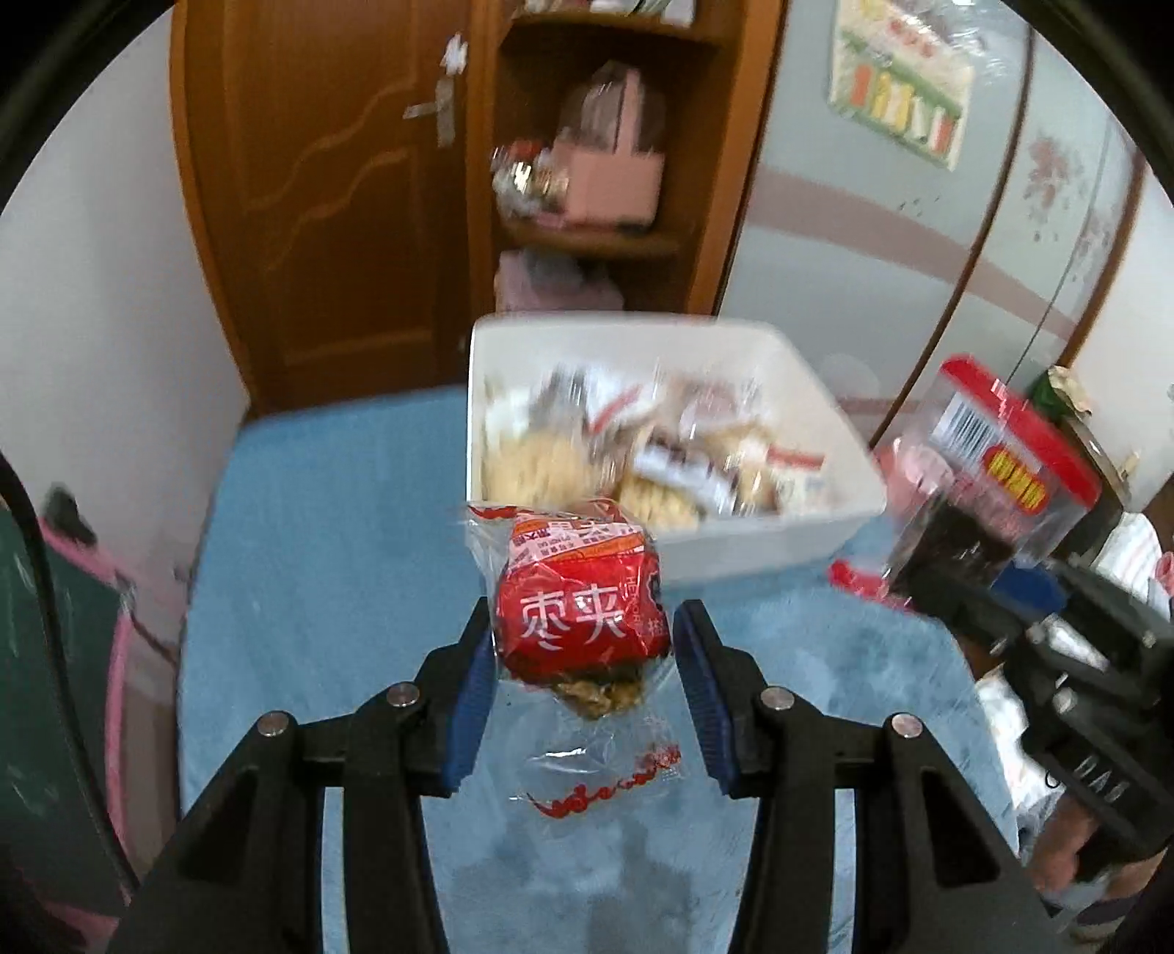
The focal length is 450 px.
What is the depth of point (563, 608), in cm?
9.5
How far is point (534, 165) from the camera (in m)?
0.836
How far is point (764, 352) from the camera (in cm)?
44.1
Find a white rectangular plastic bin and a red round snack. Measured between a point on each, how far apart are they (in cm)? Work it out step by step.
White rectangular plastic bin: at (515, 352), depth ≈ 41.2 cm
Red round snack: at (580, 581), depth ≈ 9.9 cm
Gap in the image plane ≈ 17.0 cm
Depth gap = 41.2 - 9.9 = 31.3 cm
Total distance = sqrt(gap in the image plane^2 + depth gap^2) = sqrt(17.0^2 + 31.3^2) = 35.6 cm
